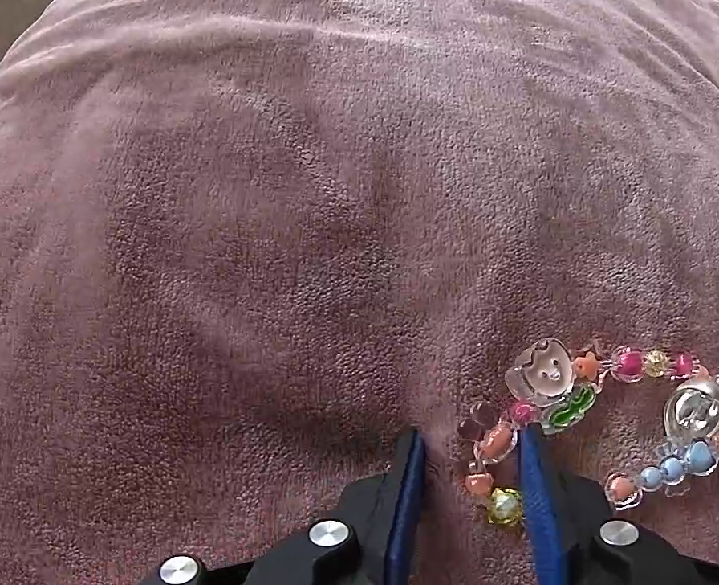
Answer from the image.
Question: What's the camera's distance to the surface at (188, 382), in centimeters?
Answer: 11.4 centimeters

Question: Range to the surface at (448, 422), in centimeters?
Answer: 11.4 centimeters

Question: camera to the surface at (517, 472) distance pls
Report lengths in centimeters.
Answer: 10.9 centimeters

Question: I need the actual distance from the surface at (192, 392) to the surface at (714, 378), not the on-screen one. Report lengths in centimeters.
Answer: 14.7 centimeters

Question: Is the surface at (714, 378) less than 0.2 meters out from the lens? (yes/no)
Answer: yes

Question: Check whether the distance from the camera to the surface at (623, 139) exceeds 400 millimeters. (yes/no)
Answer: no

